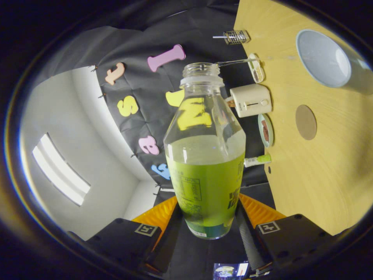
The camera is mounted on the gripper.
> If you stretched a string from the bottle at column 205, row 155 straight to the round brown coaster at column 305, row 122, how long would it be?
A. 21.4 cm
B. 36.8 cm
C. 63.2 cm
B
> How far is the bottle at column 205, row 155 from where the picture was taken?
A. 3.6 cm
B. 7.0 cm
B
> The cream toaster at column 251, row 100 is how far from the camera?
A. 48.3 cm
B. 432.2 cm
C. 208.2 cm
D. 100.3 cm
A
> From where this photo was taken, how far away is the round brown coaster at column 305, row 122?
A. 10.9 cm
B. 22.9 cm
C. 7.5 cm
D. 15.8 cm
B
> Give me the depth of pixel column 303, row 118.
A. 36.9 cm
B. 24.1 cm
B
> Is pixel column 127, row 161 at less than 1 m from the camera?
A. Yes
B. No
B
